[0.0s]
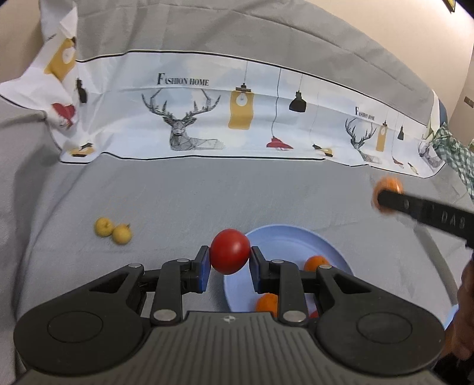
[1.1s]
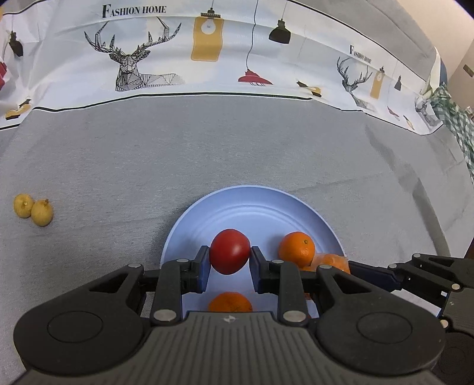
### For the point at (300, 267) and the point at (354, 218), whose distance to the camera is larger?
the point at (354, 218)

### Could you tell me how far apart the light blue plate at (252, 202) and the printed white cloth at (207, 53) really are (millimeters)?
About 342 millimeters apart.

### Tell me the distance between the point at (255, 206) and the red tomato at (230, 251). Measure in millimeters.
It comes to 108 millimeters.

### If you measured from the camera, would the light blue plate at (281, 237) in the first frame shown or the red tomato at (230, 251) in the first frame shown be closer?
That's the red tomato.

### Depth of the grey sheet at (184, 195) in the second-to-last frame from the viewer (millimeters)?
That's 365 millimeters.

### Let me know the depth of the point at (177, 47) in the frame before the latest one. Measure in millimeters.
The camera is 409 millimeters from the point at (177, 47) in the frame before the latest one.

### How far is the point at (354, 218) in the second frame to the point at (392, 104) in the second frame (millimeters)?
Around 734 millimeters, point to point.

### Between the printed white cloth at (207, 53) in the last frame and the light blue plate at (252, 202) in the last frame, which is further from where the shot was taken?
The printed white cloth, by depth.

